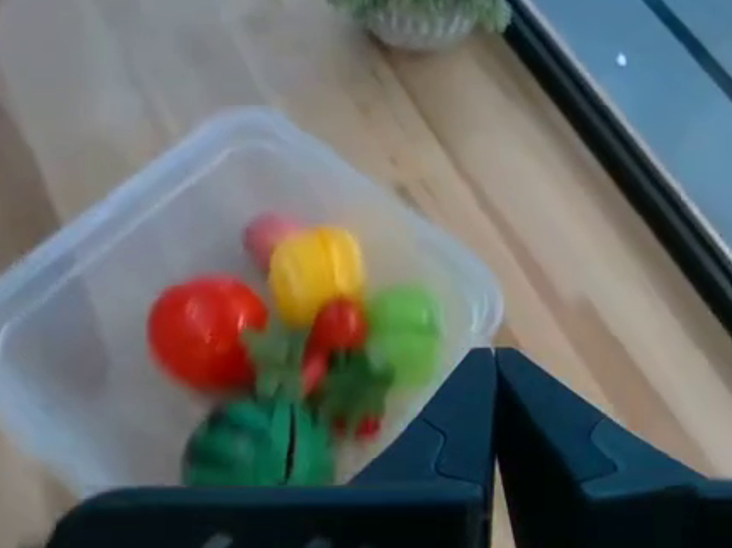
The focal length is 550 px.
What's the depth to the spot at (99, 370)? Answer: 29.4cm
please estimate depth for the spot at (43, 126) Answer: 35.5cm
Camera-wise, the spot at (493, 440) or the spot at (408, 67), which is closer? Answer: the spot at (493, 440)
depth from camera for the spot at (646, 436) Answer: 28.8cm
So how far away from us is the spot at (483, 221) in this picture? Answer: 34.2cm
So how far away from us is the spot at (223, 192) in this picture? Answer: 34.2cm
